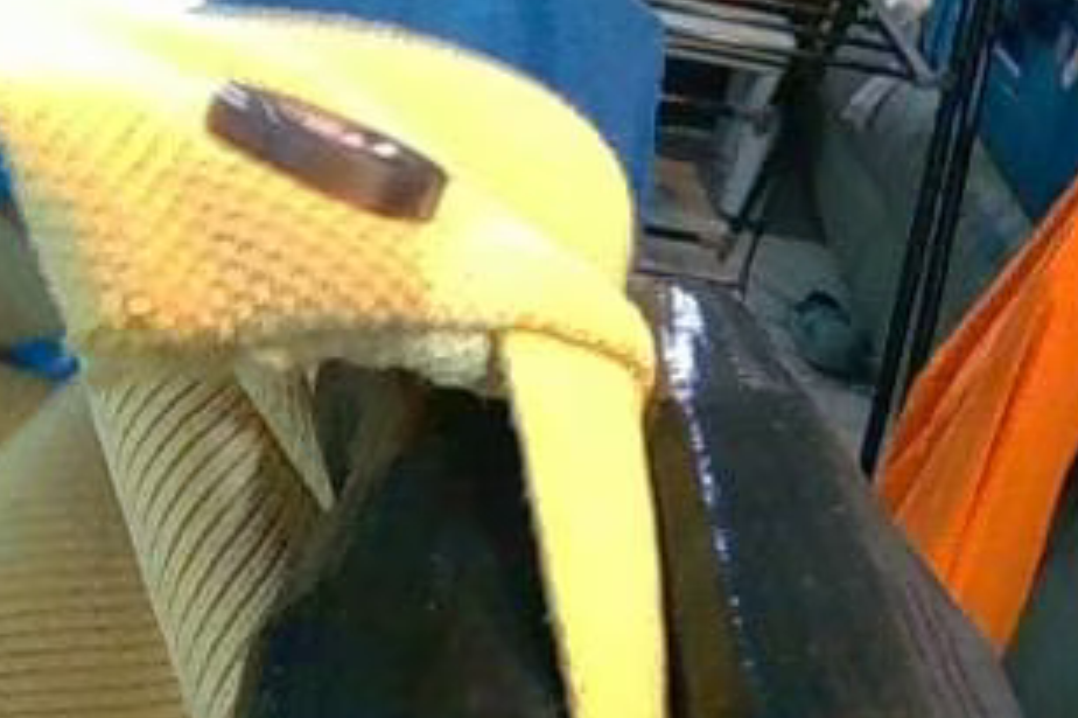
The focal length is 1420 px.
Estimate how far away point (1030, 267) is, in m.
0.863
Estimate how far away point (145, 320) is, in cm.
6.0
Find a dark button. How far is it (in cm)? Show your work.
Pixel: (323, 152)
Opposite edges: (212, 103), (440, 201)
Size in pixels = sqrt((440 - 212)^2 + (201 - 103)^2) = 248 px
Actual size ≈ 1.1 cm
Depth = focal length * actual size / size in pixels = 1420 * 1.1 / 248 = 6.3 cm
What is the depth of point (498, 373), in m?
0.065
